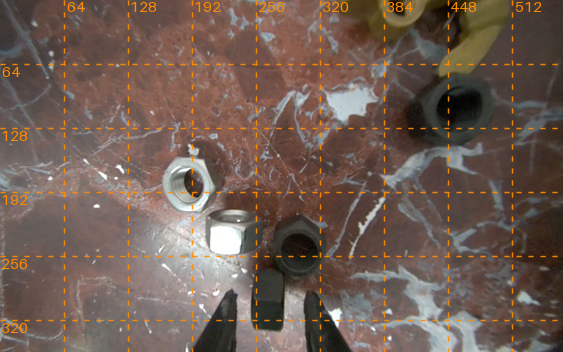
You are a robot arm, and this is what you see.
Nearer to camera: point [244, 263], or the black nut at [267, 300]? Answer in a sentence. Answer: Pretty sure it's the black nut at [267, 300].
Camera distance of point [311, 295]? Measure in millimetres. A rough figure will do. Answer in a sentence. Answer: I'd estimate 88 mm.
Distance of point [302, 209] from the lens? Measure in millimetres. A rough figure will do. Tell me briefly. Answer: Estimated at 105 mm.
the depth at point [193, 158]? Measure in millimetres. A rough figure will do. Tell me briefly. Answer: About 93 mm.
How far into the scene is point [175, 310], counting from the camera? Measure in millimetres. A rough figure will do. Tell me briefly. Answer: 115 mm, roughly.
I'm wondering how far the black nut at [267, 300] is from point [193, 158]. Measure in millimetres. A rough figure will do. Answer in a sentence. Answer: It's about 66 mm.
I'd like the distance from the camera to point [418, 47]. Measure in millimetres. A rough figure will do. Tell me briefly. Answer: Close to 95 mm.
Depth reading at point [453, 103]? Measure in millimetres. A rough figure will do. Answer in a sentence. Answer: That's 96 mm.
